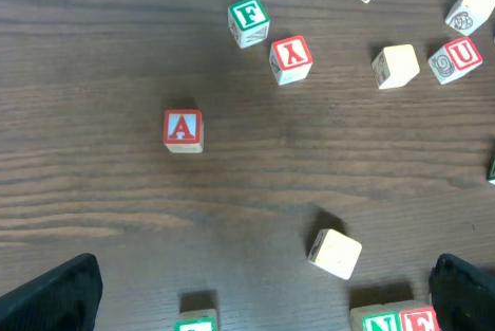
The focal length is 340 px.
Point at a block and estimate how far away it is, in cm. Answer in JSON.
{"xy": [473, 8], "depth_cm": 34.1}
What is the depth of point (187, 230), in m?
0.30
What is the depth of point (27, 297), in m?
0.07
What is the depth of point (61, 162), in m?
0.30
